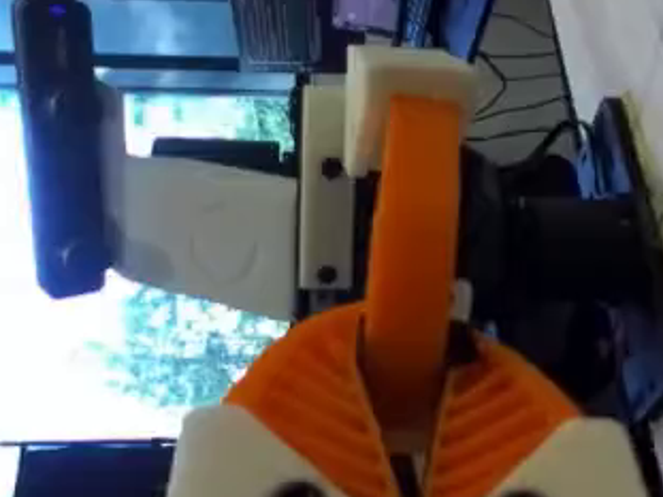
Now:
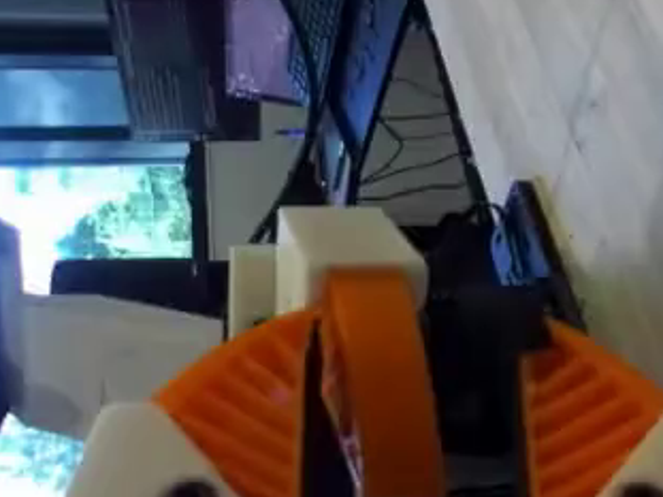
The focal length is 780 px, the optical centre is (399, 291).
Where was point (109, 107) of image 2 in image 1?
[221, 39]
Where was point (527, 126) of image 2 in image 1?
[620, 41]
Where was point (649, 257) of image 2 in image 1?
out of view
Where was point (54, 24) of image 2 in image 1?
out of view
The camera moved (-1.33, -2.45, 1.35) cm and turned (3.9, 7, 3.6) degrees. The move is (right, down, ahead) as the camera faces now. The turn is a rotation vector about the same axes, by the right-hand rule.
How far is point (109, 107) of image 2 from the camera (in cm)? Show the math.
Match in image 1: (221, 39)
Lens distortion: small
Without the rotation = (221, 39) rotated by (-3.9, -7, -3.6) degrees = (108, 103)
Parallax in y = 103 − 107 = -4 px, too small to triangulate
Depth by eye ≈ 330.2 cm
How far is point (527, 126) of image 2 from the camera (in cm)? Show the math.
Match in image 1: (620, 41)
Lens distortion: small
Without the rotation = (620, 41) rotated by (-3.9, -7, -3.6) degrees = (503, 94)
Parallax in y = 94 − 126 = -32 px
Pixels from centre = 94 − 291 = -197 px
Depth = (focal length × move down − pixels from centre × move ahead) / parallax = (780 × (-2.45) − (-197) × 1.35) / (-32) = (-1911 − (-265.95)) / (-32) = -1645.05 / (-32) = 51.4 cm
